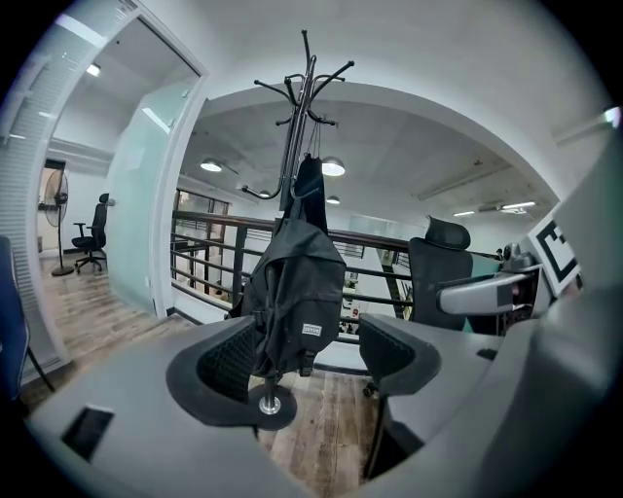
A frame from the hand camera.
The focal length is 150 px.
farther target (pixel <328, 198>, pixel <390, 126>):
pixel <328, 198>
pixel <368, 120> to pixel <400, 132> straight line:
0.79 metres
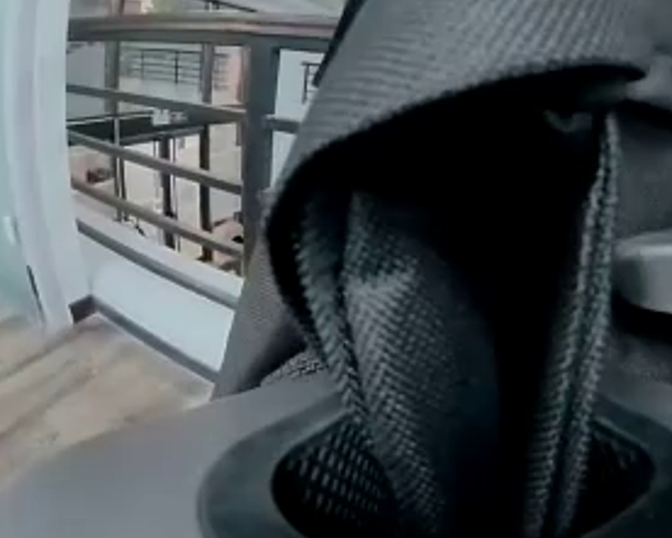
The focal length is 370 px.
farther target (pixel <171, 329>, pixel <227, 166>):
pixel <227, 166>
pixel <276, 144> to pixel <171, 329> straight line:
0.67 metres
